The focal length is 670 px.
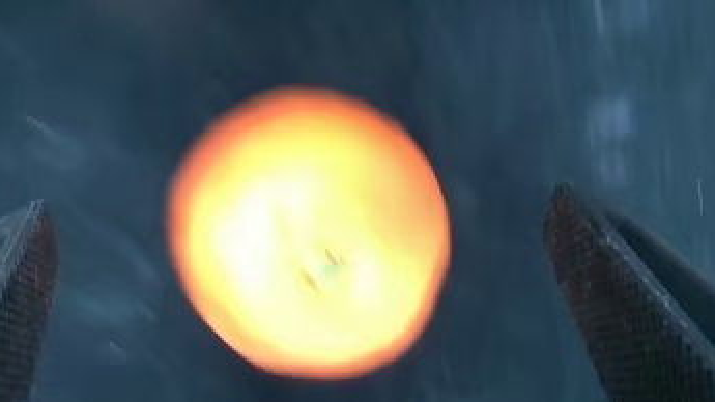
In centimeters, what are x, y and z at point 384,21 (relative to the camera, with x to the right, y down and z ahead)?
(0.7, -5.3, 20.4)

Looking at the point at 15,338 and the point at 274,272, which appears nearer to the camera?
the point at 15,338

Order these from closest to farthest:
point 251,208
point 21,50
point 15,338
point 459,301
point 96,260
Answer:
point 15,338 → point 251,208 → point 21,50 → point 96,260 → point 459,301

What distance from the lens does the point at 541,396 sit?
255mm

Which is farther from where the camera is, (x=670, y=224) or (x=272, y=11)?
(x=670, y=224)

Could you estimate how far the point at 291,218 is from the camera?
0.525ft

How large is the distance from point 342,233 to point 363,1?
0.075 m

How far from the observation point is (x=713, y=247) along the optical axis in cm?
25.4

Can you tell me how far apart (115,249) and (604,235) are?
0.483 ft

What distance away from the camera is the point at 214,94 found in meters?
0.198

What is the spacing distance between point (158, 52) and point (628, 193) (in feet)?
0.525

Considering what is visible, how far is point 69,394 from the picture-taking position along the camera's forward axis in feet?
0.690

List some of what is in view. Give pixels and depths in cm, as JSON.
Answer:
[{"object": "fruit", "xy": [309, 231], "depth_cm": 16.2}]

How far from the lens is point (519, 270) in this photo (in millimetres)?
238

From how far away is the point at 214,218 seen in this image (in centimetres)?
16.0

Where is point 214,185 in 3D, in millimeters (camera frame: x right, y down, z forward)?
(-35, -4, 161)

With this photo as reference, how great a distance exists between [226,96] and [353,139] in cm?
5.2

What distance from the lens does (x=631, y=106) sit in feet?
0.757
